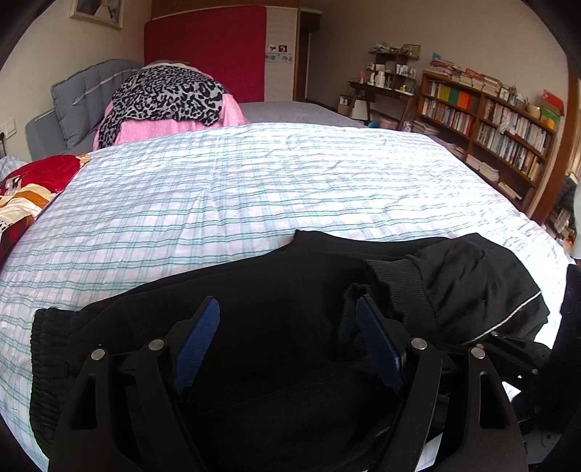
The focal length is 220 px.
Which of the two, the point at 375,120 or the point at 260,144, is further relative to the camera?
the point at 375,120

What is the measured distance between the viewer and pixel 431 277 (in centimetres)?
18.9

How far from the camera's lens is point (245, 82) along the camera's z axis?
2.65 meters

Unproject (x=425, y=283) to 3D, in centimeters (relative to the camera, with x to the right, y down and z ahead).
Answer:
(13.2, 4.3, 18.2)

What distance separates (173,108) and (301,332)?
3.217 feet

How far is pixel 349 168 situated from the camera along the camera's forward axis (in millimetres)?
468

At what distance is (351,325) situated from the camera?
0.557ft

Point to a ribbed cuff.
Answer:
[399, 280]

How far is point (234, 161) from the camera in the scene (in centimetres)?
47.3

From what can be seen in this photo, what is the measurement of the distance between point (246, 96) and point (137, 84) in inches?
91.62

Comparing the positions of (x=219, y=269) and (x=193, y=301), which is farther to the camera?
(x=219, y=269)

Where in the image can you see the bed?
(254, 189)

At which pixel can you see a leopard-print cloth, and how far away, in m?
(166,96), 0.717 m

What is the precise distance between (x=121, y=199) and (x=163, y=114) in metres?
0.65

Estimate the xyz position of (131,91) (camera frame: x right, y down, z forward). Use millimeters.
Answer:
(-901, -850, 833)

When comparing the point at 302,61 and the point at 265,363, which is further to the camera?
the point at 302,61

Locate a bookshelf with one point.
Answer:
(490, 123)

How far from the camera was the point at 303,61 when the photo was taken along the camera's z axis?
4.27m

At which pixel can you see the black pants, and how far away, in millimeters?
[275, 327], 171 millimeters

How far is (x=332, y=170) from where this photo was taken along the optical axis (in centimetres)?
45.6

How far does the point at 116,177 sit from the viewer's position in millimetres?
395

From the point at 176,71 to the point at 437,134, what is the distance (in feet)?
8.43
